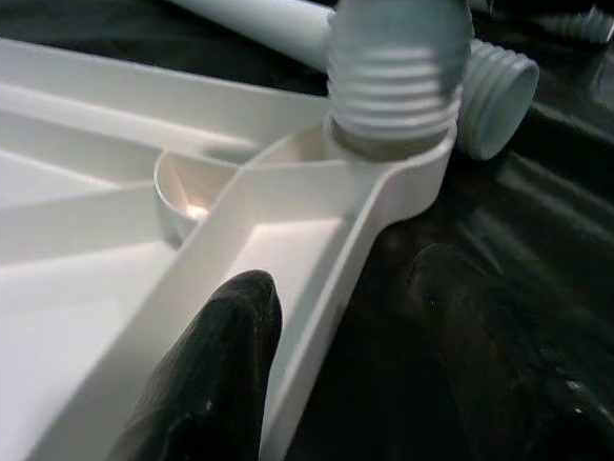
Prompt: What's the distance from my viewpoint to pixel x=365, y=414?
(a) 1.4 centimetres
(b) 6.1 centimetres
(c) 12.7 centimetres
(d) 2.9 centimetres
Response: (c) 12.7 centimetres

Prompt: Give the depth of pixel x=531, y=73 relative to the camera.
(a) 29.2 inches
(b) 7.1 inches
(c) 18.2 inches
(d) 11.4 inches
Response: (b) 7.1 inches

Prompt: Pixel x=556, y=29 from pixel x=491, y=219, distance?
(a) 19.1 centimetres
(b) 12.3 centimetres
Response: (a) 19.1 centimetres

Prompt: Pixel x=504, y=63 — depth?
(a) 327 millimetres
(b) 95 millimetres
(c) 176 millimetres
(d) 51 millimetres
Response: (c) 176 millimetres

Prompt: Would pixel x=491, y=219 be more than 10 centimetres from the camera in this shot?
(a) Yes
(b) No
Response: (a) Yes

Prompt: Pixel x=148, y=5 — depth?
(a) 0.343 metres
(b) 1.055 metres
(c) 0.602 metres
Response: (a) 0.343 metres

